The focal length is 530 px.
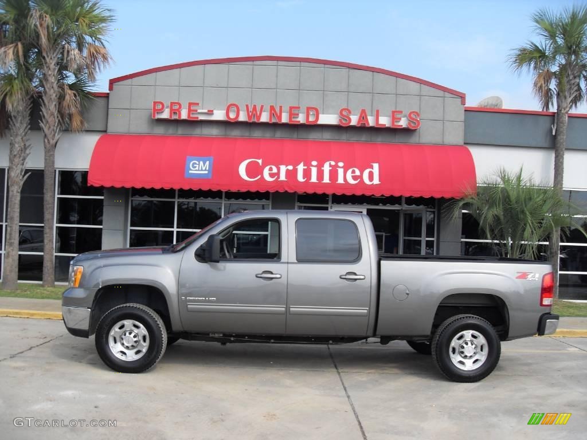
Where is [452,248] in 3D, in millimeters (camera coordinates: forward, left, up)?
(14477, -4309, -769)

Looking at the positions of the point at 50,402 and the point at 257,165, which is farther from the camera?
the point at 257,165

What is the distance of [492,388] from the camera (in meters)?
6.29

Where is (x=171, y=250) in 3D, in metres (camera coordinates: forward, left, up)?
(6.67, 1.52, -0.38)

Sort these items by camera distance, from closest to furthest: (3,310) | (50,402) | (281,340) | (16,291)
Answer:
(50,402) < (281,340) < (3,310) < (16,291)

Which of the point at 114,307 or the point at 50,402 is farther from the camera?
the point at 114,307

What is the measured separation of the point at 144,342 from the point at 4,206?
1037cm

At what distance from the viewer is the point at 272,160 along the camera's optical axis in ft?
43.8

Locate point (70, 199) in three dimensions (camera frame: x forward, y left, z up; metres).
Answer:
(14.77, 6.16, 0.56)

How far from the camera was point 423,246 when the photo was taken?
15.0 metres

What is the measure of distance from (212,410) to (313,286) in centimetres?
182

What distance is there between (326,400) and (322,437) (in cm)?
99

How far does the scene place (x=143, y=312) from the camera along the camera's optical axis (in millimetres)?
6355

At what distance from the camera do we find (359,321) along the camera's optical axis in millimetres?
6289

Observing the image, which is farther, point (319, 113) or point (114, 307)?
point (319, 113)

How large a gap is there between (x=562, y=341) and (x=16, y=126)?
42.1 feet

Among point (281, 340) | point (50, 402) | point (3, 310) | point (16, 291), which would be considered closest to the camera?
point (50, 402)

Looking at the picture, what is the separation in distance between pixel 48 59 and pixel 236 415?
36.5 feet

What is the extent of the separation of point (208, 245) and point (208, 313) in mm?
817

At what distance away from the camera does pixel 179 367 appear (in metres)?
6.78

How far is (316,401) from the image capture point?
5.60m

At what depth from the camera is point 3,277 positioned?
13.0 metres

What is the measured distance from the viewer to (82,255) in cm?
683
